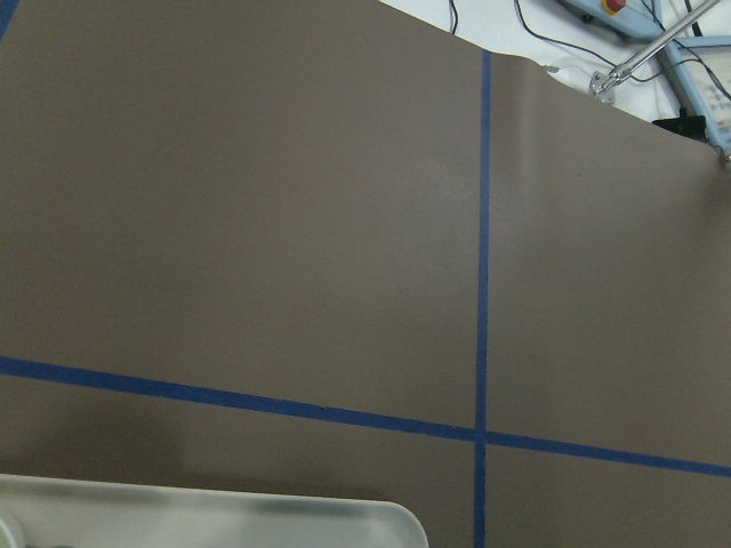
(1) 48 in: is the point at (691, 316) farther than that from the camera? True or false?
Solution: False
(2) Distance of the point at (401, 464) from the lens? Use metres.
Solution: It's about 0.39 m away.
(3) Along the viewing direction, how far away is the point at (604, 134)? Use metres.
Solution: Depth: 0.60 m.
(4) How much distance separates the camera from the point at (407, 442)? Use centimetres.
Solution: Around 39 cm.
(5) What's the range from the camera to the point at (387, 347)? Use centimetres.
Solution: Roughly 41 cm.
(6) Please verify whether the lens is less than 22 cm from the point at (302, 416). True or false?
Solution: False
